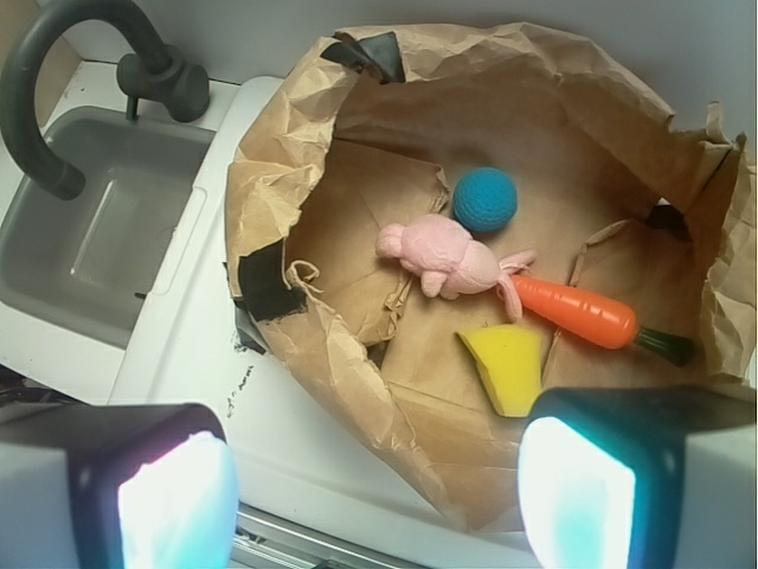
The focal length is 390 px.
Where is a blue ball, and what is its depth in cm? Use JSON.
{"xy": [486, 202], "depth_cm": 24.4}
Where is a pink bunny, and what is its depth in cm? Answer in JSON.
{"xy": [454, 266], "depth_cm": 23.2}
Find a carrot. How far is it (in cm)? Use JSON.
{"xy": [598, 319], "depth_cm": 22.6}
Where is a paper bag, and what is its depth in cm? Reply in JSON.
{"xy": [385, 113], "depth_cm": 26.3}
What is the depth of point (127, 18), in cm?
23.7
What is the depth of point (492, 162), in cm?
27.3
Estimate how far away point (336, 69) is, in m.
0.167
